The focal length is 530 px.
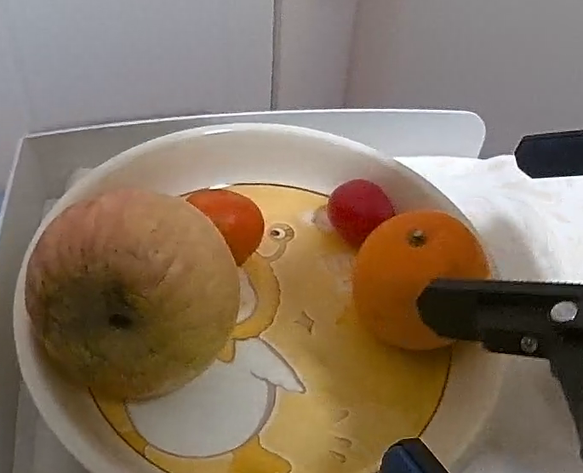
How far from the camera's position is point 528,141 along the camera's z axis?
204 mm

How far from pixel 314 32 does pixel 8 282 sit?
1089mm

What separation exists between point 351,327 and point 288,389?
0.040m

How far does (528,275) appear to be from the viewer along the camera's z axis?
0.852ft

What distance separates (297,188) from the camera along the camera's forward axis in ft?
0.868

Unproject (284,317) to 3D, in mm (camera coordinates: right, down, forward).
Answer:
(-3, 33, 217)

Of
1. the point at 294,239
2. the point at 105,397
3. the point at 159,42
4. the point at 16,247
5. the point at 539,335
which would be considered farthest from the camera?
the point at 159,42

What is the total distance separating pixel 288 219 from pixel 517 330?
148 millimetres

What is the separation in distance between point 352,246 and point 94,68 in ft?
3.339

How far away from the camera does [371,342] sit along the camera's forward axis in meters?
0.214

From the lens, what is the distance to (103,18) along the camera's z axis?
990mm

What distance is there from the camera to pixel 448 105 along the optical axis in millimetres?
847

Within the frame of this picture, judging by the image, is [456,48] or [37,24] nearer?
[456,48]

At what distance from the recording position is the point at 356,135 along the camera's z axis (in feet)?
0.922

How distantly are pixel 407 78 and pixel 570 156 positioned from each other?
2.743 ft

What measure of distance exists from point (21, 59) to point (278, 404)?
109.1 cm

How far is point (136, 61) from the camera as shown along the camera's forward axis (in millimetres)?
1092

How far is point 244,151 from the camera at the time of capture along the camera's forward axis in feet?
0.848

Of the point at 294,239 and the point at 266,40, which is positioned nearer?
the point at 294,239

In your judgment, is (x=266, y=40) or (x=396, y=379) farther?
(x=266, y=40)

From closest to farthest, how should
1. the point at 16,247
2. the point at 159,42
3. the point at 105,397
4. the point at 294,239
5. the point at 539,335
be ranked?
the point at 539,335 → the point at 105,397 → the point at 16,247 → the point at 294,239 → the point at 159,42

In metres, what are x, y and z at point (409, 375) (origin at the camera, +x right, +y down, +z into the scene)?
(0.050, 0.054, 0.204)

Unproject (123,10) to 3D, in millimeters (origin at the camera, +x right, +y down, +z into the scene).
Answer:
(-324, -483, 992)
